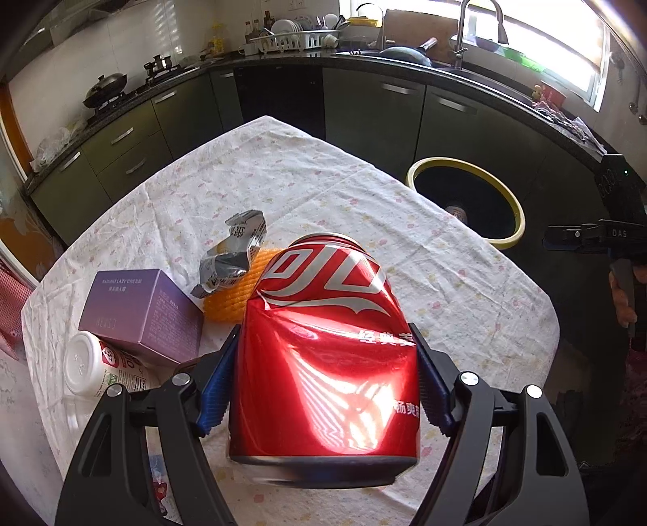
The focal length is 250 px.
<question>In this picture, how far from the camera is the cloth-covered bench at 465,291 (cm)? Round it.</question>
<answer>About 21 centimetres.</answer>
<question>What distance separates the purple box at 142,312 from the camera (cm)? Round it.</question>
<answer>The depth is 13 centimetres.</answer>
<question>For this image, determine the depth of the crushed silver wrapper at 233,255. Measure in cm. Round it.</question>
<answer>Roughly 18 centimetres.</answer>
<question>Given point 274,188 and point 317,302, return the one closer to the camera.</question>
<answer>Point 317,302 is the nearer one.</answer>
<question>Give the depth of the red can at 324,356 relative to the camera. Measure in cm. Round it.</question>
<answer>About 8 centimetres from the camera.</answer>
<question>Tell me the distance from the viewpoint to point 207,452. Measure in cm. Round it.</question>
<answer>14 centimetres.</answer>
